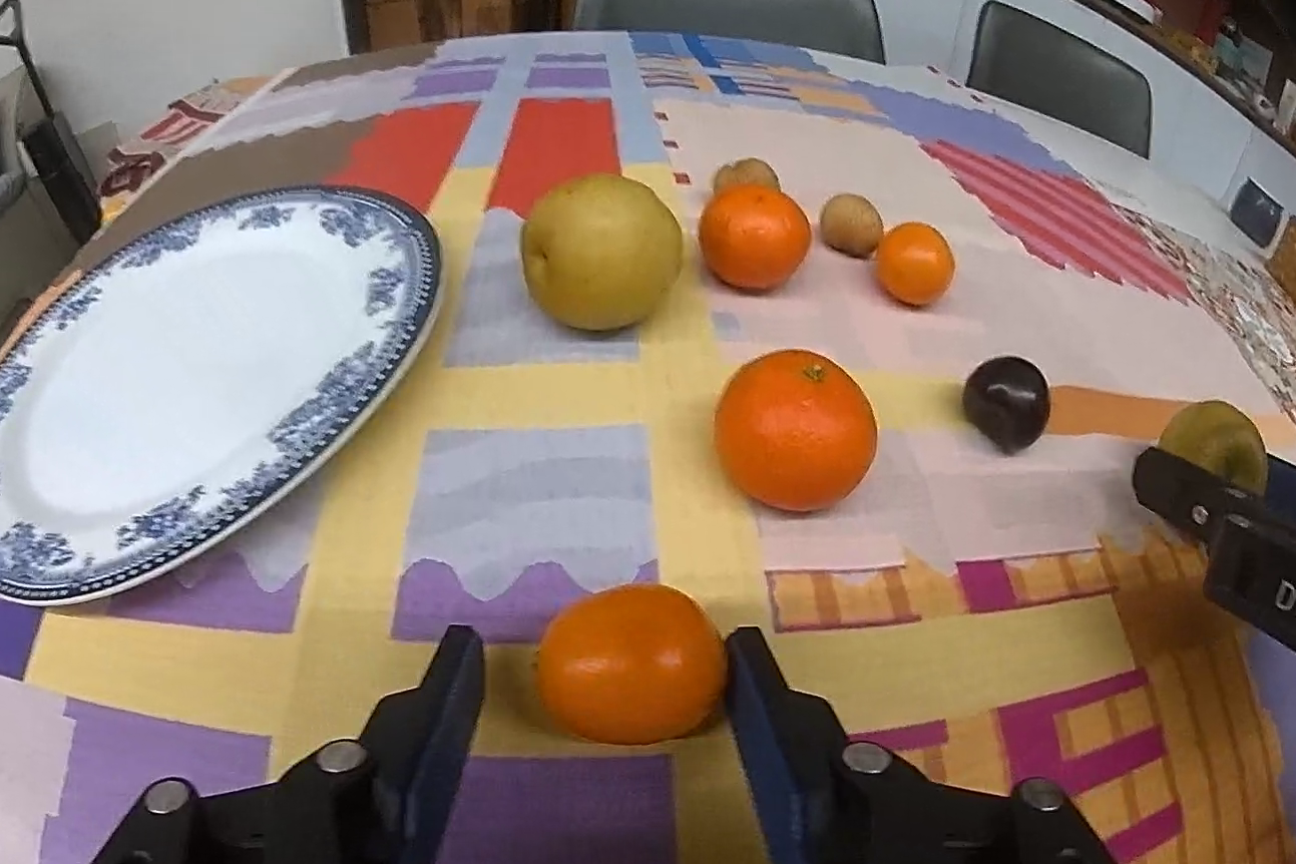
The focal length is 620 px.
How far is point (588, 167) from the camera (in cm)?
27.1
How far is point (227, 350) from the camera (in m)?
0.182
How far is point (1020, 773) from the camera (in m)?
0.107
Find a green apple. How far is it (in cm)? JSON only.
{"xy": [600, 245], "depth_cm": 16.0}
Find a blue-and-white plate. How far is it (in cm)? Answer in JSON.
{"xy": [183, 385], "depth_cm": 17.2}
